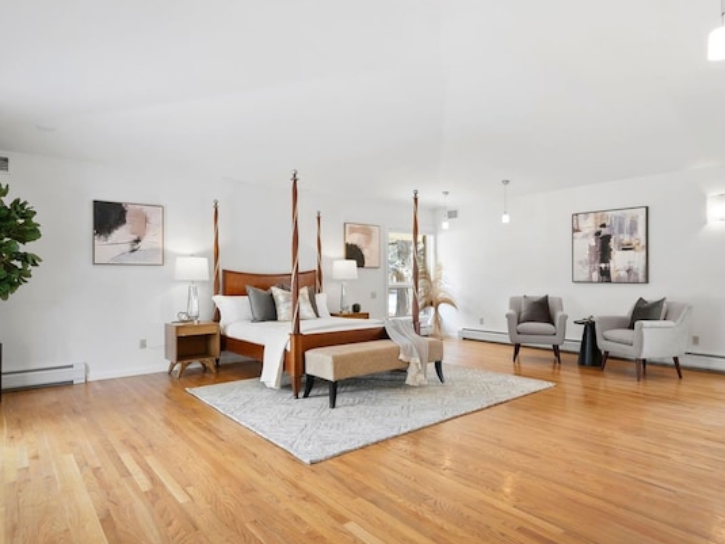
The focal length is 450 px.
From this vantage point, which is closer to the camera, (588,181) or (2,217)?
(2,217)

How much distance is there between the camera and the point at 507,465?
8.73 ft

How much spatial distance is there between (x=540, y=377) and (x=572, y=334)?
2087 mm

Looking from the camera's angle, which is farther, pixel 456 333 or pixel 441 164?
pixel 456 333

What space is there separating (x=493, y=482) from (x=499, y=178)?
454 centimetres

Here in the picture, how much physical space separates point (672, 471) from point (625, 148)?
344cm

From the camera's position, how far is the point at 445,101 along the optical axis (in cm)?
350

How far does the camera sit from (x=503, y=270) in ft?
25.1

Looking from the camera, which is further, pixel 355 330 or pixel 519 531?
pixel 355 330

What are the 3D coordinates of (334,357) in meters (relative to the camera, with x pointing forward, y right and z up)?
(3.88, -0.24, -0.73)

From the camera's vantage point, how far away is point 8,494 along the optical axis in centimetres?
246

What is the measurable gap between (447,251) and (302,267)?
3050mm

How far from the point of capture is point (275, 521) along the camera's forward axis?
83.3 inches

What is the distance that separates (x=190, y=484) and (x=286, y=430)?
35.4 inches

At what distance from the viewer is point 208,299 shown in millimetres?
5959

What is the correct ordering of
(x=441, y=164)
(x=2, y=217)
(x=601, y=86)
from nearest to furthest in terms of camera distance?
(x=601, y=86)
(x=2, y=217)
(x=441, y=164)

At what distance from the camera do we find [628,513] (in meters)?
2.08

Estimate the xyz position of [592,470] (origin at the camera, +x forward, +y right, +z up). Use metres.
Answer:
(2.57, 1.34, -1.15)

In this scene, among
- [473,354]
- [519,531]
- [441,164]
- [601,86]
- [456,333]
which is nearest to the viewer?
[519,531]

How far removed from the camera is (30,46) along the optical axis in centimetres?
273

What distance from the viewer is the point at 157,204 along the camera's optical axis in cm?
565

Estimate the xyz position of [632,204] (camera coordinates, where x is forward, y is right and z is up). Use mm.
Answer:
(5977, 3666, 918)

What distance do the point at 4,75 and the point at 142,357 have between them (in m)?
3.36
